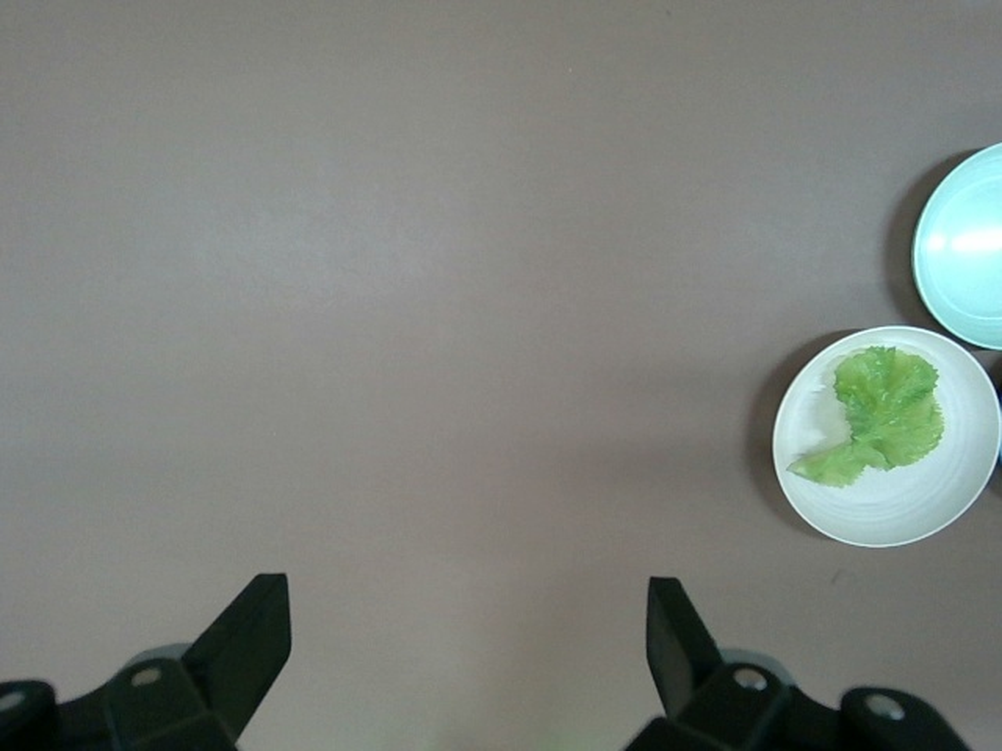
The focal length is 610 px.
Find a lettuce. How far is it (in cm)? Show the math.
Location: (885, 384)
Edge pixels: (851, 482), (912, 353)
Apparent size = √((912 − 851)² + (482 − 353)²) = 143 px
Actual size ≈ 14.1 cm
Depth = focal length × actual size / apparent size = 610 × 14.1 / 143 = 60.1 cm
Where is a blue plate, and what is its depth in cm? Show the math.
Location: (958, 233)
Edge pixels: (957, 168), (957, 335)
Apparent size = 335 − 168 = 167 px
Actual size ≈ 15.8 cm
Depth = focal length × actual size / apparent size = 610 × 15.8 / 167 = 57.7 cm
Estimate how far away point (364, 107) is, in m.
0.592
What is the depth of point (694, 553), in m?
0.647
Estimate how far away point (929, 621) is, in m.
0.651
